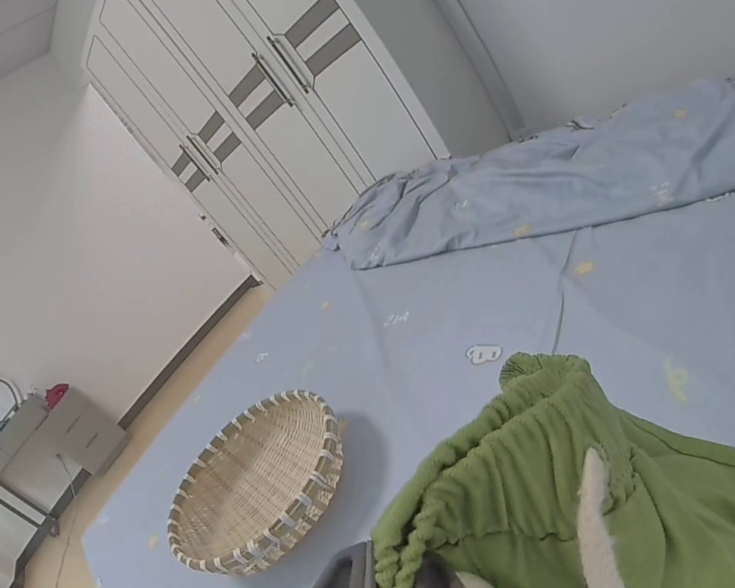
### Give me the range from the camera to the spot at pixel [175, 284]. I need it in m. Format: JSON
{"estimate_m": 3.752}

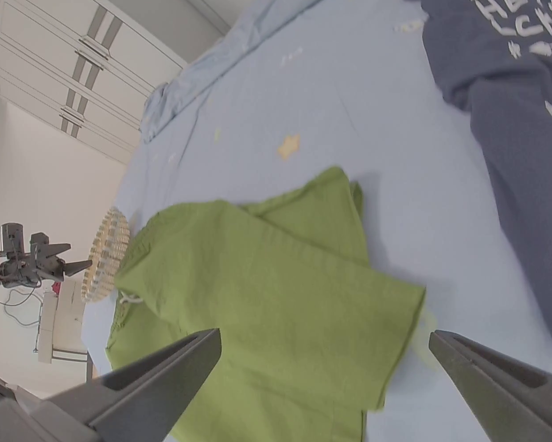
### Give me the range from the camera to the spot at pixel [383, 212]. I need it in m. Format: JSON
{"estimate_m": 0.160}

